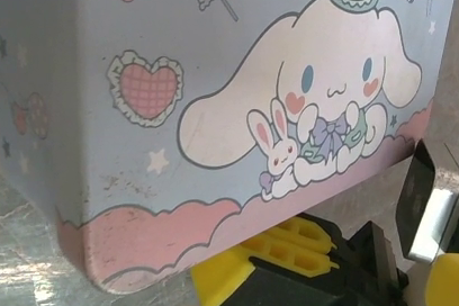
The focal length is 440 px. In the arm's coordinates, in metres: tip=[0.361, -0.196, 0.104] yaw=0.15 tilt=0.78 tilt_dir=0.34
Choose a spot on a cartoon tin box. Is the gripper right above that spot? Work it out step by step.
Cartoon tin box: at (214, 16)
Going straight down, the gripper lands at: (157, 241)
Gap right in the image ≈ 0.018 m
Gap up in the image ≈ 0.051 m
Image right, in the arm's axes = (cos(yaw), sin(yaw)) = (cos(0.15), sin(0.15)) = (0.989, 0.149)
Image up, in the arm's axes = (-sin(yaw), cos(yaw)) = (-0.149, 0.989)
Move = gap right × image right + gap up × image up = 0.018 × (0.989, 0.149) + 0.051 × (-0.149, 0.989) = (0.010, 0.053) m
Goal = tip + move = (0.361, -0.196) + (0.010, 0.053) = (0.371, -0.143) m
Distance to move = √(0.010² + 0.053²) = 0.054 m
Lined up (within 0.02 m)? 0.054 ≥ 0.02, so no
